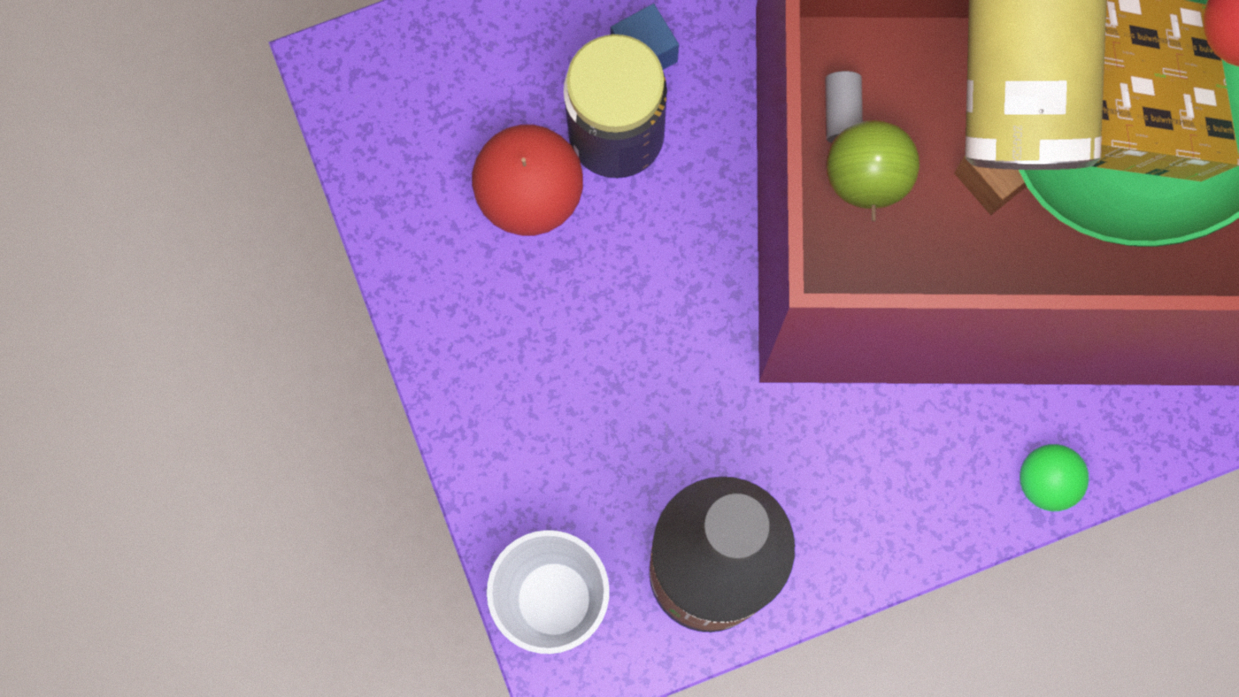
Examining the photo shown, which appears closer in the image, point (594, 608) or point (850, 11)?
point (594, 608)

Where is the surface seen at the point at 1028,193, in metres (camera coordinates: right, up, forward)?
(0.272, 0.103, 1.138)

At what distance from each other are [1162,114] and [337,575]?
102.4 centimetres

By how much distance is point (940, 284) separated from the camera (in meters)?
1.126

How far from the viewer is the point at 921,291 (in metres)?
1.125

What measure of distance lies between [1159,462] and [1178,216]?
15.9cm

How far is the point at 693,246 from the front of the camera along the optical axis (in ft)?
3.724

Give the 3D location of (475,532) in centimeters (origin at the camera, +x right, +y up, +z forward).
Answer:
(-9.2, -11.8, 109.8)

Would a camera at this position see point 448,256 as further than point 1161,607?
No

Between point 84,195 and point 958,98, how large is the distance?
105.1 centimetres

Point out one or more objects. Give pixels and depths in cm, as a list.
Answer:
- ball [1054,478]: 106.0 cm
- jar [616,105]: 104.3 cm

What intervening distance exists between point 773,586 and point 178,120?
116.6 cm

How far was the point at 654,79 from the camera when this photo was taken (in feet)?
3.433

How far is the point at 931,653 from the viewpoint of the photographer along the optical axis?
5.674 ft

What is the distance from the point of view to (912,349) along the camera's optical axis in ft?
3.305

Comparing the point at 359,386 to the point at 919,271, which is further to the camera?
the point at 359,386

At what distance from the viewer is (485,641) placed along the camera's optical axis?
5.692 feet

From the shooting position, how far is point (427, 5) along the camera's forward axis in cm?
117.0
